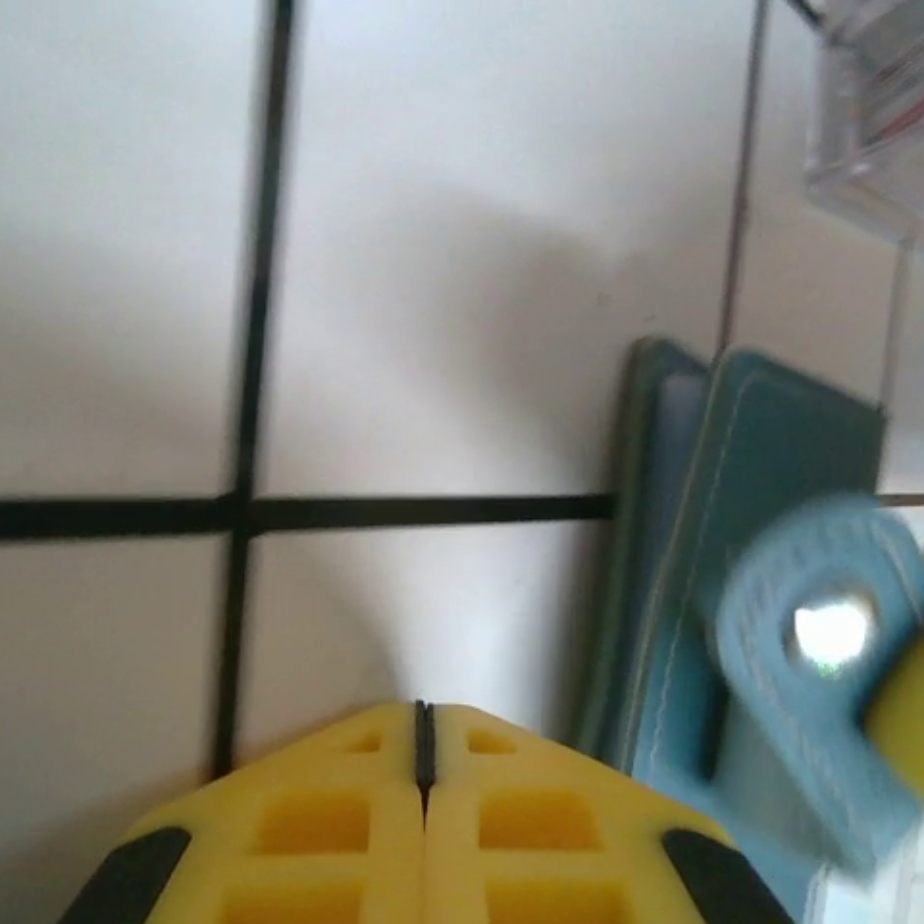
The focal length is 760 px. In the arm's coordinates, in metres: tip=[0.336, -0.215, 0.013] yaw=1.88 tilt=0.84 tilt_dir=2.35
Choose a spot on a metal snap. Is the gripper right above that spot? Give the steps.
Metal snap: pixel (822, 636)
Going straight down, the gripper lands at: (402, 732)
Gap right in the image ≈ 0.017 m
Gap up in the image ≈ 0.020 m
Image right, in the arm's axes = (cos(yaw), sin(yaw)) = (cos(1.88), sin(1.88)) = (-0.304, 0.953)
Image up, in the arm's axes = (-sin(yaw), cos(yaw)) = (-0.953, -0.304)
Move = gap right × image right + gap up × image up = 0.017 × (-0.304, 0.953) + 0.020 × (-0.953, -0.304) = (-0.024, 0.010) m
New position = tip + move = (0.336, -0.215) + (-0.024, 0.010) = (0.312, -0.205) m
Length of the move = √((-0.024)² + 0.010²) = 0.026 m
Lined up (within 0.02 m)? 0.026 ≥ 0.02, so no
